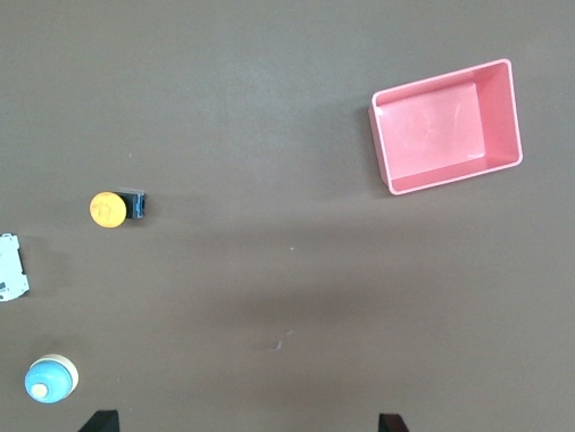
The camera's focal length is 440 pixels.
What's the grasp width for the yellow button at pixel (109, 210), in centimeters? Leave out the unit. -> 4.0
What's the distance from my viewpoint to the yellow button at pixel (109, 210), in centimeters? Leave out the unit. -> 47.7
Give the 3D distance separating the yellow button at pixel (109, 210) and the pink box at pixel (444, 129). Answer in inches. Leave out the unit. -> 15.7
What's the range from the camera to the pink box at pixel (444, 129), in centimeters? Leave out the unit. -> 52.6
